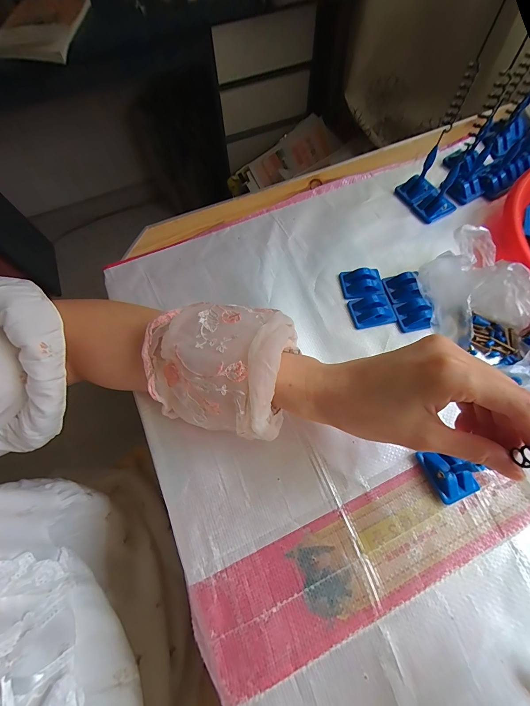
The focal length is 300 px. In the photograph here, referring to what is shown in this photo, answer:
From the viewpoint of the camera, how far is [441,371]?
0.556 ft

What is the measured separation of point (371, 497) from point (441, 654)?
105mm

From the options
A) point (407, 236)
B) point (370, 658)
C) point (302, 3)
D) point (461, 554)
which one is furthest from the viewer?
point (302, 3)

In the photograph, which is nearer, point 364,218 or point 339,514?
point 339,514

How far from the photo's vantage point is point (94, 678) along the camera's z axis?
262 mm

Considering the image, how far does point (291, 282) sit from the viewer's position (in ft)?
1.12

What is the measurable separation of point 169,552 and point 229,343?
1.127ft

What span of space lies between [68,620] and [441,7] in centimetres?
136.6

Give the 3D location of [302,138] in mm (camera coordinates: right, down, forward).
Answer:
(131, -756, 1060)

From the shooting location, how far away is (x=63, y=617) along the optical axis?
25.9 centimetres

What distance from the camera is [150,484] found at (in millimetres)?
434

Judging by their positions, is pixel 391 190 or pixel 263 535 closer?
pixel 263 535

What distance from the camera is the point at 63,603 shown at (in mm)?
264

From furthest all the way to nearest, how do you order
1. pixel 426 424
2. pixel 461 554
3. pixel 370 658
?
1. pixel 461 554
2. pixel 370 658
3. pixel 426 424

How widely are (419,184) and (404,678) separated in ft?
1.58

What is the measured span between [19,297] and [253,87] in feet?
3.45

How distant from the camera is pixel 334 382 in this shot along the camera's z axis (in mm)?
210

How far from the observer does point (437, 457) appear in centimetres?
25.1

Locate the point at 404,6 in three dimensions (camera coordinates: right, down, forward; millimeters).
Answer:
(356, -886, 770)

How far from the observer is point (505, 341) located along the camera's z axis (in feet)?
0.99

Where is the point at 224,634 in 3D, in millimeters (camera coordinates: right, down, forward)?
(-29, 202, 216)

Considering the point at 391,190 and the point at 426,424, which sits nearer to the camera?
the point at 426,424

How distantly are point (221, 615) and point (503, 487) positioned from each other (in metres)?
0.25
